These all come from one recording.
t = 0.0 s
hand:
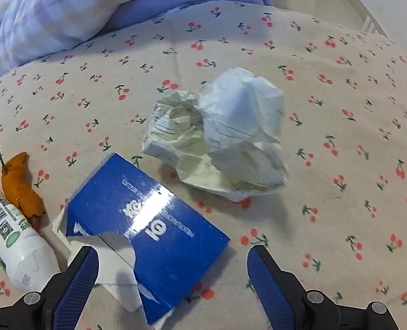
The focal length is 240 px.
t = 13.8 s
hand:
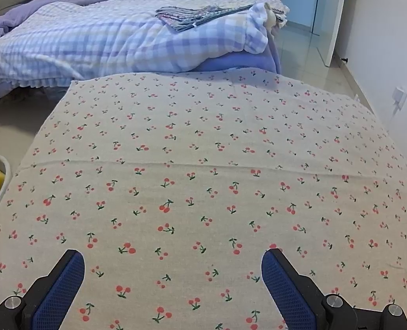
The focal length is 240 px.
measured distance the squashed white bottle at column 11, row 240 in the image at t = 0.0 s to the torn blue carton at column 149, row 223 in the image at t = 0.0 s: 8.9 centimeters
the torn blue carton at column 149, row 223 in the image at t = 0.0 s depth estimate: 12.4 centimeters
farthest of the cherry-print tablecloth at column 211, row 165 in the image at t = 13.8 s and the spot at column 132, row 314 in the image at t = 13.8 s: the cherry-print tablecloth at column 211, row 165 in the image at t = 13.8 s
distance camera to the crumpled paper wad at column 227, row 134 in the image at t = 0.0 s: 9.9 centimeters
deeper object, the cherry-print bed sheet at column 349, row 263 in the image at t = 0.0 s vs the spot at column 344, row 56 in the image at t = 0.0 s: the spot at column 344, row 56 in the image at t = 0.0 s
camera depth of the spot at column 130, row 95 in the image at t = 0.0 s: 19.5 centimeters
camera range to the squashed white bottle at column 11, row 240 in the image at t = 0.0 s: 10.8 centimeters
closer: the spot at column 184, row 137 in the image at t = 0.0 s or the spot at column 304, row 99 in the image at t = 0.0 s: the spot at column 184, row 137 in the image at t = 0.0 s
